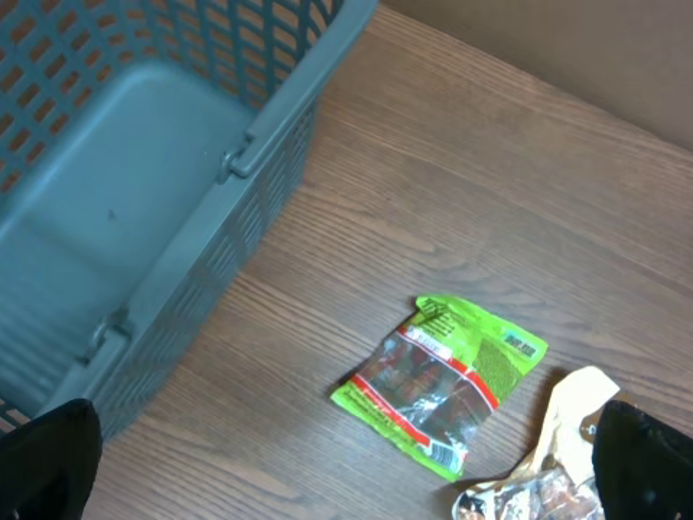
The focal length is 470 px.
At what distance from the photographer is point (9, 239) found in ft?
1.51

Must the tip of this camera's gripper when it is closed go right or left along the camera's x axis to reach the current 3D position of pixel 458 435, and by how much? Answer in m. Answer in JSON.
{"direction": "right", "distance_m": 0.102}

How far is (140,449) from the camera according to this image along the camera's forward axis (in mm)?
448

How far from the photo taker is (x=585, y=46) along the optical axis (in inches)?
20.54

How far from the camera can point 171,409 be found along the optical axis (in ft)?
1.50

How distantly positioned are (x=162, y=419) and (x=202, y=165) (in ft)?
0.86

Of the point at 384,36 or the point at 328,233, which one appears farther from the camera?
the point at 384,36

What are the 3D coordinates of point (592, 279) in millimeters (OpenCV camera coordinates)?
(271, 21, 517)

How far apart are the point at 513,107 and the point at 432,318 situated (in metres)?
0.28

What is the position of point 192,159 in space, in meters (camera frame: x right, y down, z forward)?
(-0.164, -0.107, 0.498)

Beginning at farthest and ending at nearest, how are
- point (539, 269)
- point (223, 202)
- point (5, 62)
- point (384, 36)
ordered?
point (384, 36)
point (539, 269)
point (5, 62)
point (223, 202)

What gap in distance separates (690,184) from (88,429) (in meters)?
0.66

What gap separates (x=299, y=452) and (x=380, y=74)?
43.2 centimetres

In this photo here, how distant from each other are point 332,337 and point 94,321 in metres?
0.23

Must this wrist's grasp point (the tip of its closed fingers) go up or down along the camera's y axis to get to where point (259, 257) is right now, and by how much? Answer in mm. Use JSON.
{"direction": "up", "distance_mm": 36}

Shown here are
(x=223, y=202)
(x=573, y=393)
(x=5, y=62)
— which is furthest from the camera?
(x=573, y=393)

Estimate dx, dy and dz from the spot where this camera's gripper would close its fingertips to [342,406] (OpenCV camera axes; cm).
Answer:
(-0.1, 10.8, 35.9)

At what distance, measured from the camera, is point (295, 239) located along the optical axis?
506mm

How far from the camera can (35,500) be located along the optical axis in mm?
79

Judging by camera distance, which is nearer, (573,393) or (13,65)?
(13,65)

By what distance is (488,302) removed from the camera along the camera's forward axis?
19.78 inches

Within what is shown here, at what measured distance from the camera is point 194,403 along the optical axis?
1.510 ft

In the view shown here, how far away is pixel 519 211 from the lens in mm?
530

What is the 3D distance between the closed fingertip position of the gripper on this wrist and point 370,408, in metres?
0.35

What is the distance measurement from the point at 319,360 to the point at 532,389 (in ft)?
0.72

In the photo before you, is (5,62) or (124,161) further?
(124,161)

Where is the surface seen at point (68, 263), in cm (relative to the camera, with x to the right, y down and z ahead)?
(-27.7, 0.4, 46.1)
